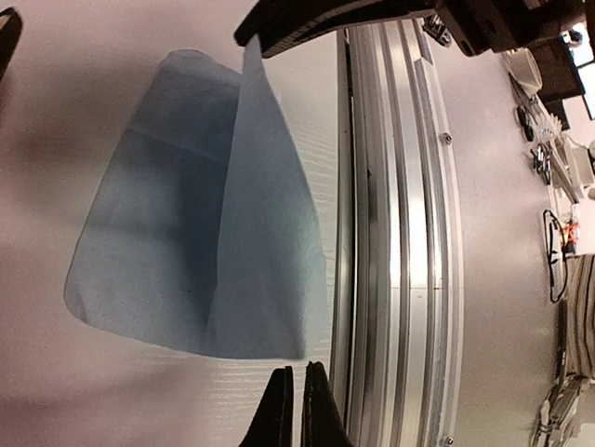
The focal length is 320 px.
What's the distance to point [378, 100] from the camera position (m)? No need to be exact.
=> about 0.21 m
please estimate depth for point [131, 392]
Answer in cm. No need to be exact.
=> about 11 cm
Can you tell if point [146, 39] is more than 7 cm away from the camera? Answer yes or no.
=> yes
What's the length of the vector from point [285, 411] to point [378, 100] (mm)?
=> about 203 mm
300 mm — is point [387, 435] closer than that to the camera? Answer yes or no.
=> yes
